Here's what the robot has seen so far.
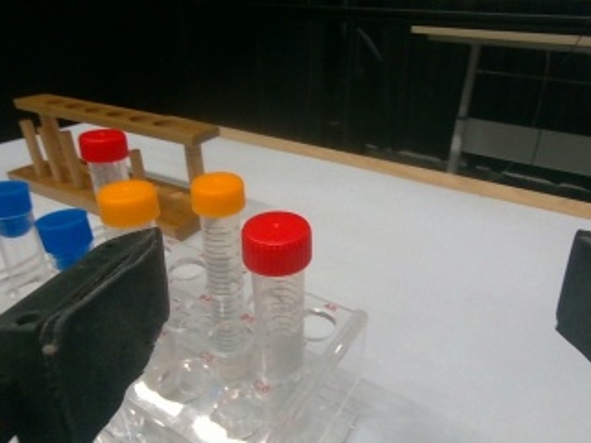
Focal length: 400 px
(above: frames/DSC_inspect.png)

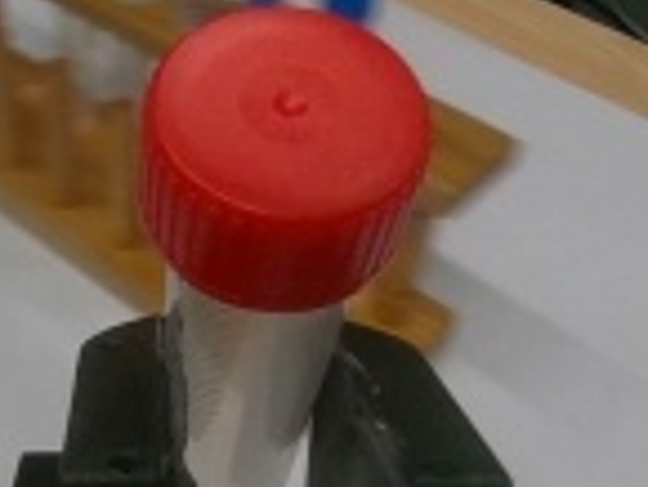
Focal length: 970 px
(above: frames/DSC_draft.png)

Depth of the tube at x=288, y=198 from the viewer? 6.3 cm
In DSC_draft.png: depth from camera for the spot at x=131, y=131 30.5 cm
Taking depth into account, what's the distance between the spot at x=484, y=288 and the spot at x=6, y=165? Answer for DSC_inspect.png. 54.9 cm
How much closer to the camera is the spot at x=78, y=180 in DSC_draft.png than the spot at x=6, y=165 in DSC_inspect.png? 15.8 cm
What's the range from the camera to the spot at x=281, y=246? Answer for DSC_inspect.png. 11.2 cm
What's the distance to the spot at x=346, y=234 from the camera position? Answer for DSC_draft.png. 6.6 cm
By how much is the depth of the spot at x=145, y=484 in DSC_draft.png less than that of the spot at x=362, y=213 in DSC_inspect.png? 32.6 cm
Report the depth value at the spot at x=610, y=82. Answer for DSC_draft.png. 52.8 cm
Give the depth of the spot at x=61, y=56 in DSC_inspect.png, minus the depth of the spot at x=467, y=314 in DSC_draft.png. 78.7 cm
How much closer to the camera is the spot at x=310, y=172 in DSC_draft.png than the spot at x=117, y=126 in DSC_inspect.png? 30.4 cm
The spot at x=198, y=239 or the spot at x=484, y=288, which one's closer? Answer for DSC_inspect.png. The spot at x=484, y=288
